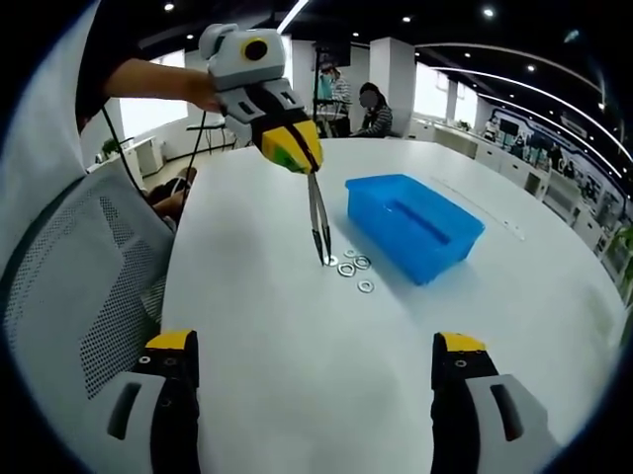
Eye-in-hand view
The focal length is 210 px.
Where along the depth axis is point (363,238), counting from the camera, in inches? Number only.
10.3
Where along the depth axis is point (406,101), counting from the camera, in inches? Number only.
134.1
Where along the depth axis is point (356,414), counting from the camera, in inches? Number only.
4.2
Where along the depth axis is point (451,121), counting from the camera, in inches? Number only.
151.5
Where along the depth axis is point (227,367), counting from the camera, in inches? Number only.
5.1
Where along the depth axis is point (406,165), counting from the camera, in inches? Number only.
21.0
